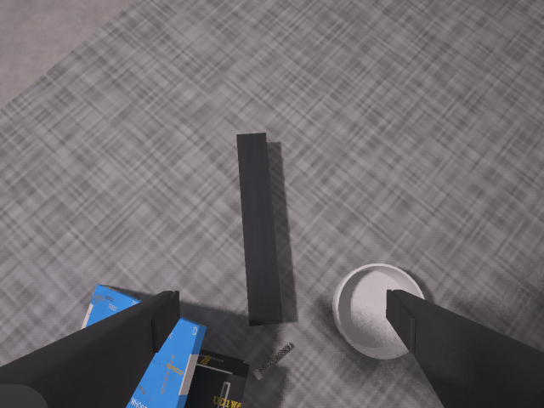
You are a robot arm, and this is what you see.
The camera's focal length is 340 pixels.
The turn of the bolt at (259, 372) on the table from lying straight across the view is 40 degrees.
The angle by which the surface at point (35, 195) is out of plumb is 90 degrees.
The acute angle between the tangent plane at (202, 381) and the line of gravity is 90 degrees.
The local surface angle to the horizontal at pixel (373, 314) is 0 degrees.
